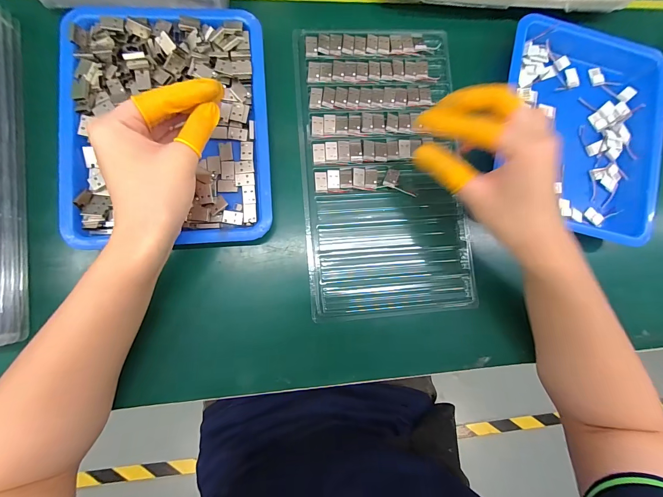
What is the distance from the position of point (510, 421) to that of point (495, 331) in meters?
1.10

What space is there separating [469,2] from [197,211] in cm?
34.0

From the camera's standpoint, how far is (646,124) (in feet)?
1.02

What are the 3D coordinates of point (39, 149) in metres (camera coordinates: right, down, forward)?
(-0.279, -0.094, 0.286)

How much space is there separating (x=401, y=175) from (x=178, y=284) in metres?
0.24

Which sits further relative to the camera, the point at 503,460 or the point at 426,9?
the point at 503,460

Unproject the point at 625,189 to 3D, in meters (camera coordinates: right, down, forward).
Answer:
(0.308, -0.062, 0.313)

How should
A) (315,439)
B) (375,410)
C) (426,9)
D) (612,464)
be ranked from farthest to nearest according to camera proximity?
(375,410) > (315,439) > (426,9) > (612,464)

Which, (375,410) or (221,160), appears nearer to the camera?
(221,160)

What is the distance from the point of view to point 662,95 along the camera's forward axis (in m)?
0.30

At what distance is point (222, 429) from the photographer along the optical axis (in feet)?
1.33

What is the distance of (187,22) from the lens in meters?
0.27

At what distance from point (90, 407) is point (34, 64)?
322 mm

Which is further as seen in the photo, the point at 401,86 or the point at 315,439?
the point at 315,439

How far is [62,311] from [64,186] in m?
0.11

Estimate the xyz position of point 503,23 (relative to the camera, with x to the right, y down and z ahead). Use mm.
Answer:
(177, -232, 308)

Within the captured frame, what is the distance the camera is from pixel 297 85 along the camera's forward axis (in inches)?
11.85

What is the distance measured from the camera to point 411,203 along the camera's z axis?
0.30 metres

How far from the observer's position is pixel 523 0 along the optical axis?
11.91 inches

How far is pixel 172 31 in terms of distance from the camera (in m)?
0.27

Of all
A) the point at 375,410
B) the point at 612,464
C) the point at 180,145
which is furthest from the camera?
the point at 375,410

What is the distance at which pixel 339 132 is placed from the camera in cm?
29.5

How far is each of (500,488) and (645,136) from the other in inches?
47.57
